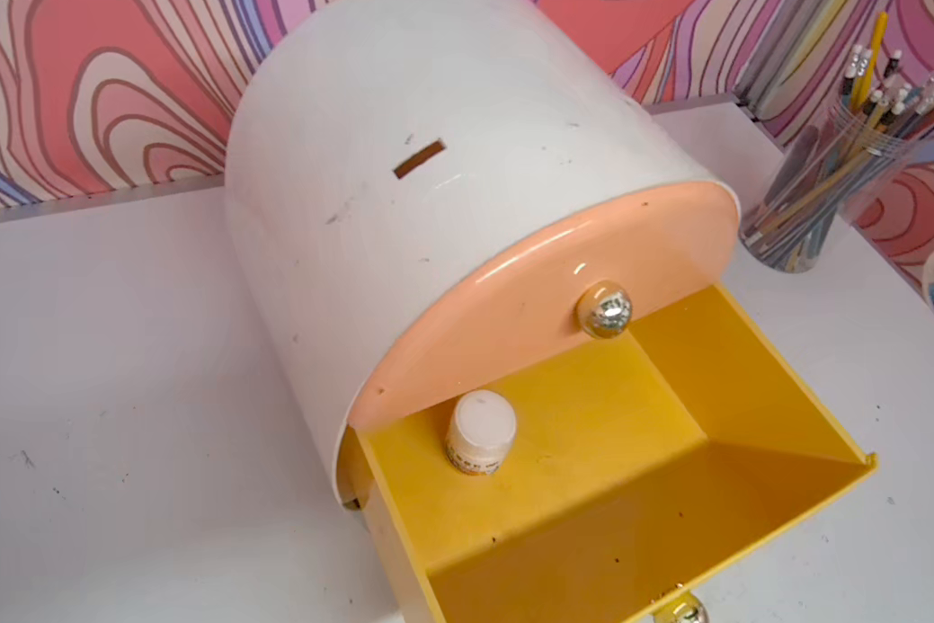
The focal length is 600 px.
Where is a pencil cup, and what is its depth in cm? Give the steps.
Pixel: (842, 155)
Edges: (787, 151), (855, 214)
Size in the image = √((855 − 787)² + (214 − 151)²) = 93 px
Physical size ≈ 8.0 cm
Depth = focal length × physical size / size in the image = 600 × 8.0 / 93 = 51.6 cm
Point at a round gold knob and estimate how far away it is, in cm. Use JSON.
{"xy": [603, 306], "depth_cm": 24.9}
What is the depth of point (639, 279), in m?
0.268
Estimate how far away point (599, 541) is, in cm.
29.7
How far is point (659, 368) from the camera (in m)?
0.374
